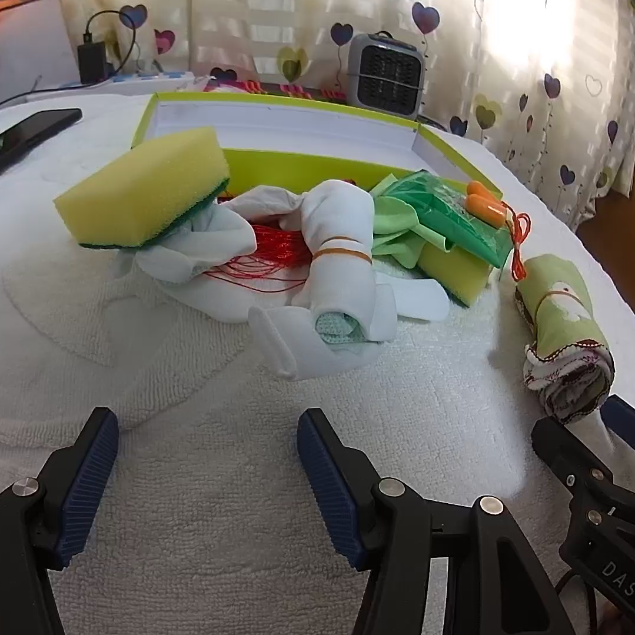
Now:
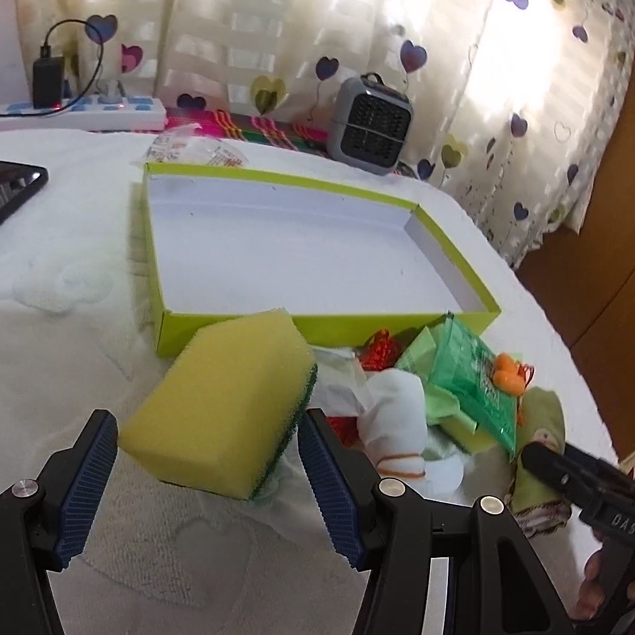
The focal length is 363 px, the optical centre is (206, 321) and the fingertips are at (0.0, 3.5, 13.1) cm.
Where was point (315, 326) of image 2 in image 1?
[270, 166]
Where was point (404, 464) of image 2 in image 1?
[342, 245]
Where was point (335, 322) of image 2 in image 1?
[290, 164]
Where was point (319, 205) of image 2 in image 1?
[317, 123]
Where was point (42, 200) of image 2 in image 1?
[76, 128]
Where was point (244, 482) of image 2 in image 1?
[138, 227]
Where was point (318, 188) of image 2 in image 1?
[312, 107]
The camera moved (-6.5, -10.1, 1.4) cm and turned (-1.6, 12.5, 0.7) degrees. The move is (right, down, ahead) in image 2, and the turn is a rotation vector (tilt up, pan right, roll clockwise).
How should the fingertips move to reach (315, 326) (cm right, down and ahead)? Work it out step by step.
Same point in image 1: (270, 166)
Lens distortion: too large to triangulate
Depth ≈ 18.9 cm
Right of the camera ≈ 5.9 cm
Down from the camera ≈ 0.2 cm
Offset = (right, down, depth) - fingertips = (5.9, 0.2, 18.9) - (0.0, 3.5, 13.1) = (5.9, -3.3, 5.8) cm
If I closed now, would that point be between the fingertips? no
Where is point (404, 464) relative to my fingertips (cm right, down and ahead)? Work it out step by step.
Same point in image 1: (342, 245)
Lens distortion: too large to triangulate
Depth ≈ 13.9 cm
Right of the camera ≈ 9.1 cm
Down from the camera ≈ 6.5 cm
Offset = (right, down, depth) - fingertips = (9.1, 6.5, 13.9) - (0.0, 3.5, 13.1) = (9.1, 3.0, 0.8) cm
If I closed now, would that point be between the fingertips? no
